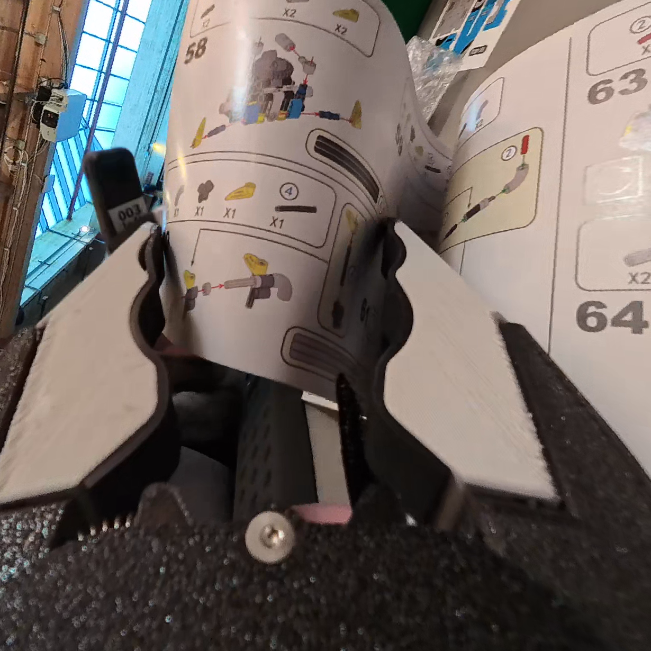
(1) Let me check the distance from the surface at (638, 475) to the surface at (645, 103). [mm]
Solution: Looks like 95 millimetres.
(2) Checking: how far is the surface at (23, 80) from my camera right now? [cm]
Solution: Depth: 405 centimetres.
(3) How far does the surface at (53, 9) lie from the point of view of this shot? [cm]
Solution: Looks like 379 centimetres.
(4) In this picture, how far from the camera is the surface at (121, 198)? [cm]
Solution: Somewhere near 35 centimetres.
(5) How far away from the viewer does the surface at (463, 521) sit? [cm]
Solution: Roughly 7 centimetres from the viewpoint.
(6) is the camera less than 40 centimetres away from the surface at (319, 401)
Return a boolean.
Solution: True
